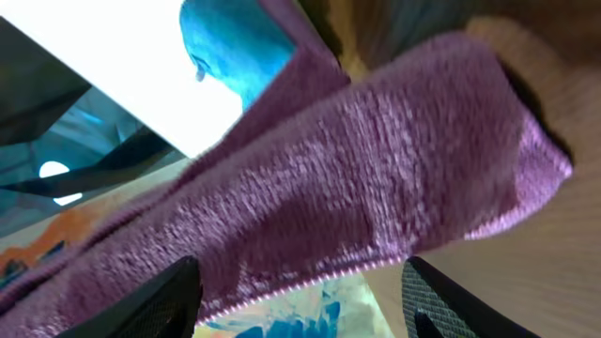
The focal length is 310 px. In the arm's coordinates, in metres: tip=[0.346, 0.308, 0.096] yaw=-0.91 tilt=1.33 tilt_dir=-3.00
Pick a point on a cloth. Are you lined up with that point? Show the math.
Cloth: at (380, 168)
Going straight down, the gripper lands at: (589, 130)
Offset right in the image ≈ -0.020 m
Offset up in the image ≈ -0.016 m
Image right, in the arm's axes = (cos(yaw), sin(yaw)) = (cos(-0.91), sin(-0.91)) = (0.614, -0.790)
Image up, in the arm's axes = (-sin(yaw), cos(yaw)) = (0.790, 0.614)
Move = offset right · image right + offset up · image up = -0.020 · (0.614, -0.790) + (-0.016) · (0.790, 0.614) = (-0.025, 0.006) m
Goal = tip + move = (0.346, 0.308) + (-0.025, 0.006) = (0.321, 0.314) m
Distance to move = √((-0.025)² + 0.006²) = 0.026 m
Lined up (within 0.02 m)? 0.026 ≥ 0.02, so no
